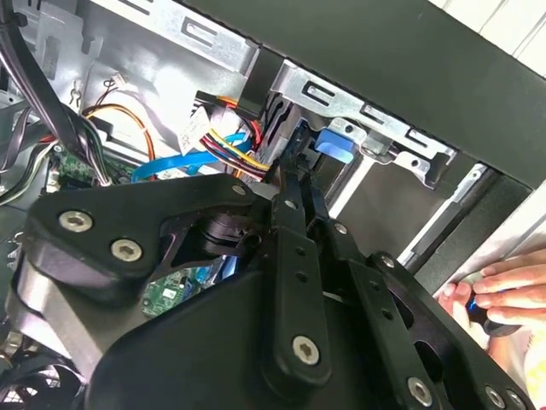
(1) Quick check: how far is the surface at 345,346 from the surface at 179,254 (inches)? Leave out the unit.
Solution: 2.1
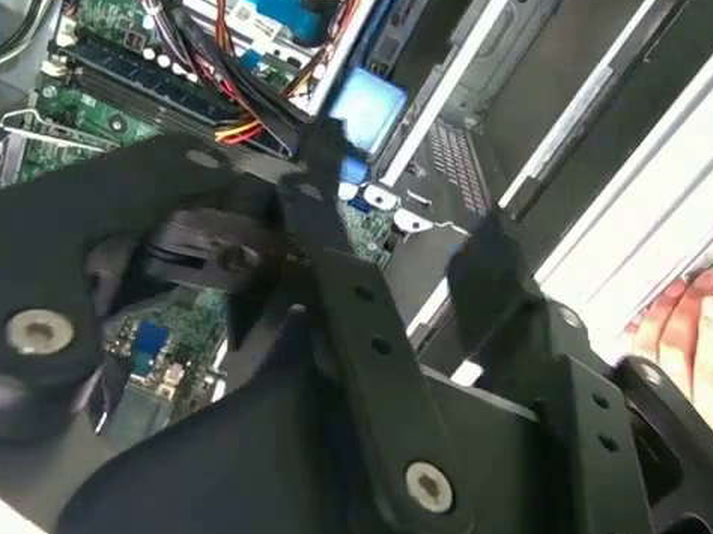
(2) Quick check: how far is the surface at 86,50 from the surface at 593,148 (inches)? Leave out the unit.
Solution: 11.0
